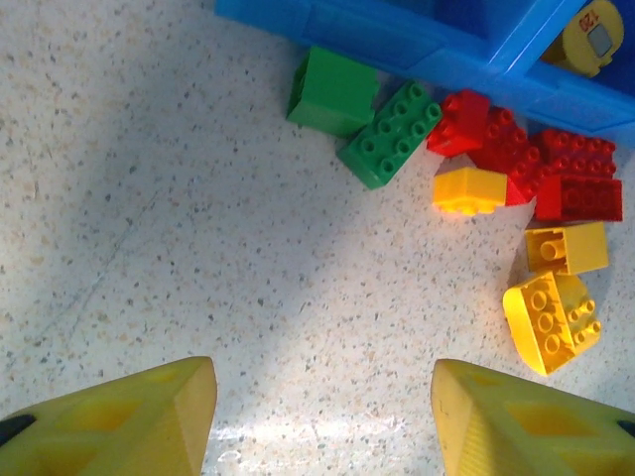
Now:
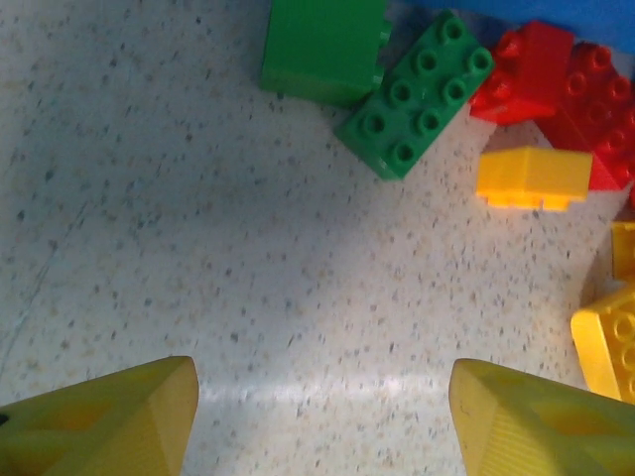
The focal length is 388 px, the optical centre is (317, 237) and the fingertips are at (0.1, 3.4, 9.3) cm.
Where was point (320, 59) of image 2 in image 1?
[336, 100]
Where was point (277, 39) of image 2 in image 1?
[309, 85]
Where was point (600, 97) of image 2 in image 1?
[509, 140]
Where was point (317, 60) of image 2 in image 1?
[334, 101]
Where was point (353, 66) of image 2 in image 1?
[357, 106]
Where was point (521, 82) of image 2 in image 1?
[459, 126]
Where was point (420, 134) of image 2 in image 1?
[397, 155]
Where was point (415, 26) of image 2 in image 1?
[390, 89]
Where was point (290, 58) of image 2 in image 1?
[317, 97]
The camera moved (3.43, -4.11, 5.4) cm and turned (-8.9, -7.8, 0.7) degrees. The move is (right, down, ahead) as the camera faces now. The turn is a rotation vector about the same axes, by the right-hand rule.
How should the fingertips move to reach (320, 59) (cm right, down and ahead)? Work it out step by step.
Same point in image 1: (336, 100)
Lens distortion: small
With the camera's turn undone = (336, 100) rotated by (8.9, 7.8, -0.7) degrees = (391, 24)
Parallax in x = 391 - 320 = 71 px
Pixels from centre = 391 - 317 = 74 px
Depth = (focal length * move right - pixels from centre * move ahead) / parallax = (388 * 3.43 - 74 * 5.4) / 71 = (1330.84 - 399.6) / 71 = 931.24 / 71 = 13.1 cm
Right of the camera = (x - centre x) * depth / focal length = (320 - 317) * 13.1 / 388 = 0.1 cm
Down from the camera = (y - centre y) * depth / focal length = (59 - 237) * 13.1 / 388 = -6.0 cm
Offset = (right, down, depth) - fingertips = (0.1, -6.0, 13.1) - (0.1, 3.4, 9.3) = (0.0, -9.4, 3.8) cm
Between the fingers? no
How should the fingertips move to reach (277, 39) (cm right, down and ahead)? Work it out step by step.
Same point in image 1: (309, 85)
Lens distortion: small
With the camera's turn undone = (309, 85) rotated by (8.9, 7.8, -0.7) degrees = (361, 9)
Parallax in x = 361 - 277 = 84 px
Pixels from centre = 361 - 317 = 44 px
Depth = (focal length * move right - pixels from centre * move ahead) / parallax = (388 * 3.43 - 44 * 5.4) / 84 = (1330.84 - 237.6) / 84 = 1093.24 / 84 = 13.0 cm
Right of the camera = (x - centre x) * depth / focal length = (277 - 317) * 13.0 / 388 = -1.3 cm
Down from the camera = (y - centre y) * depth / focal length = (39 - 237) * 13.0 / 388 = -6.6 cm
Offset = (right, down, depth) - fingertips = (-1.3, -6.6, 13.0) - (0.1, 3.4, 9.3) = (-1.4, -10.0, 3.7) cm
Between the fingers? no
